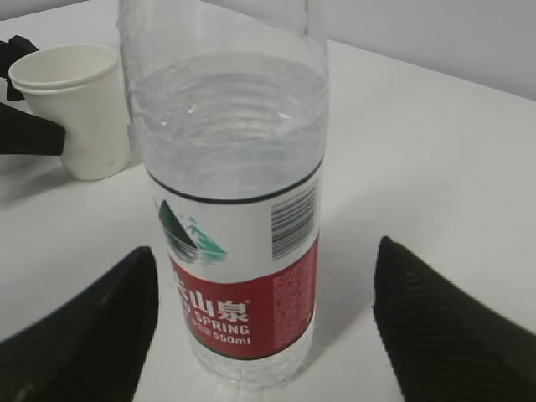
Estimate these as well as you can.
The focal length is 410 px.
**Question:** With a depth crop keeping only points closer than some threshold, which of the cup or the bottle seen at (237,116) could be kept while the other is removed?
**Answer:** the bottle

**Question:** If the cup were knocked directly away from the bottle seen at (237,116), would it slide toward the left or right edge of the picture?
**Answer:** left

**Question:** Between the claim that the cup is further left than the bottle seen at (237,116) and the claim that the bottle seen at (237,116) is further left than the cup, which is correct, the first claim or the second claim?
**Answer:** the first claim

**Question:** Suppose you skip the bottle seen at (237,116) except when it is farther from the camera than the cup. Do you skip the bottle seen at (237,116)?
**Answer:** yes

